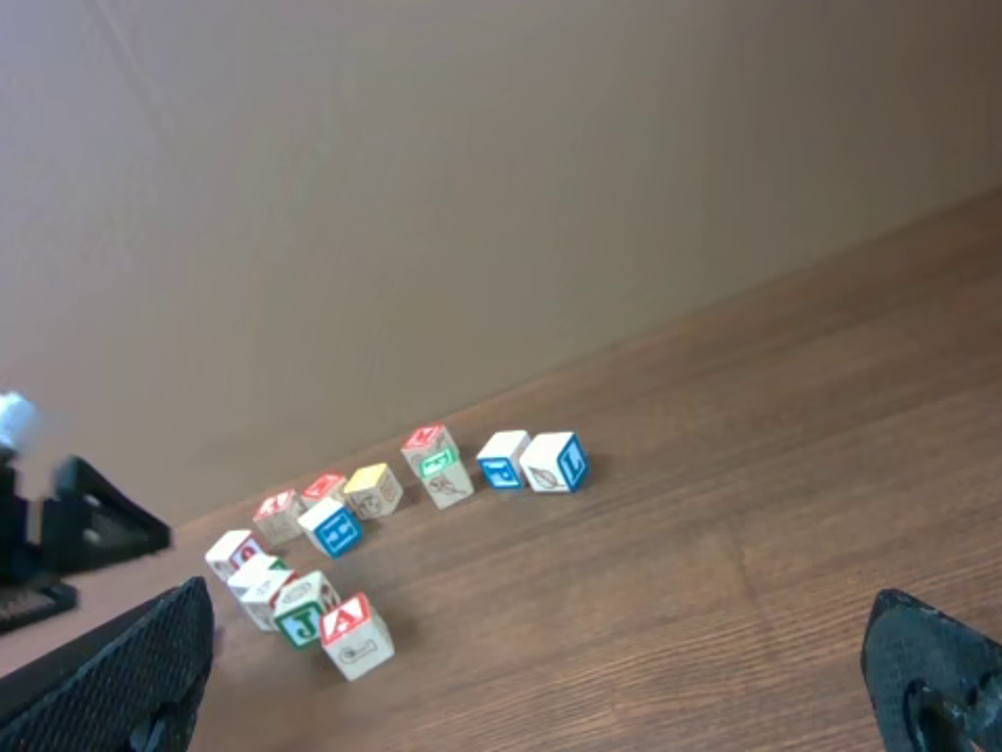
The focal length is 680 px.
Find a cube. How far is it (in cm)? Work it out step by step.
Pixel: (358, 638)
Edges: (337, 608), (374, 666)
Apparent size = √((374 - 337)² + (666 - 608)²) = 69 px
Real size ≈ 3.8 cm
Distance from the camera = focal length · real size / apparent size = 680 · 3.8 / 69 = 37.4 cm
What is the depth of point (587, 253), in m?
0.595
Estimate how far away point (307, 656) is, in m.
0.414
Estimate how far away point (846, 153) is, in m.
0.573
